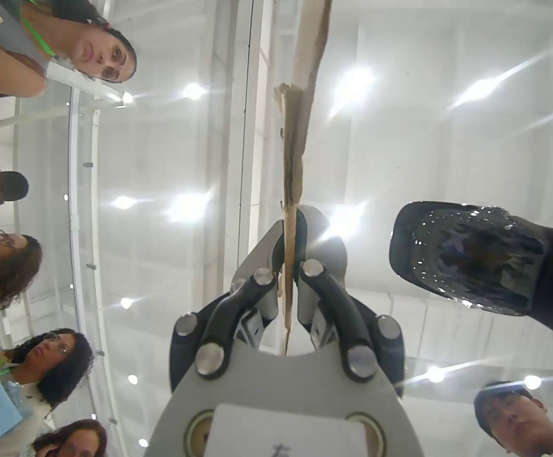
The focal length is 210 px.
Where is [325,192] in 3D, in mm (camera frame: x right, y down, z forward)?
(700, -413, 3842)

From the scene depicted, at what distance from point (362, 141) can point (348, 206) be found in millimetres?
1119

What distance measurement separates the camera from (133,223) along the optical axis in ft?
11.685

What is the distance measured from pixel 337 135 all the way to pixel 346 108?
433 mm

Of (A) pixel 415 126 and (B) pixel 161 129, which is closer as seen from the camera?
(A) pixel 415 126

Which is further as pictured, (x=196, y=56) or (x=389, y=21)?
(x=196, y=56)

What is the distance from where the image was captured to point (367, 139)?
3.483 m

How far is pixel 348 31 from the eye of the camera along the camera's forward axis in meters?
3.090

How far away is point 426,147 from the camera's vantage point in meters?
3.194

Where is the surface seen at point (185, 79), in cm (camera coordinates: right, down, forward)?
(-187.0, -243.8, 357.5)

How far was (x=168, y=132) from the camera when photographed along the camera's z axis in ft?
12.186

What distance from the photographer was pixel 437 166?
3178 mm

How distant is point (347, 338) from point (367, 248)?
3.778 m

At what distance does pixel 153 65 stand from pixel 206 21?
3.929 feet

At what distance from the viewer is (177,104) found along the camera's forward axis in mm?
3667

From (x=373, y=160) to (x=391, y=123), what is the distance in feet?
2.013

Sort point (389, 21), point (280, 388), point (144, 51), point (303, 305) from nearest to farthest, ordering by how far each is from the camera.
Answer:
point (280, 388), point (303, 305), point (389, 21), point (144, 51)

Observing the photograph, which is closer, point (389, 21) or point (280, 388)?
point (280, 388)

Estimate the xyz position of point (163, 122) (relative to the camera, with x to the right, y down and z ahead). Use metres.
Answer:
(-2.350, -1.714, 3.691)

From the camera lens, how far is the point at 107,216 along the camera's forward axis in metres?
3.665

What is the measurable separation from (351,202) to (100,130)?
4867 millimetres

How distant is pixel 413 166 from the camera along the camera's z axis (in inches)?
130.99

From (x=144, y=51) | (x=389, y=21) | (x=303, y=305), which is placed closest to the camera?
(x=303, y=305)
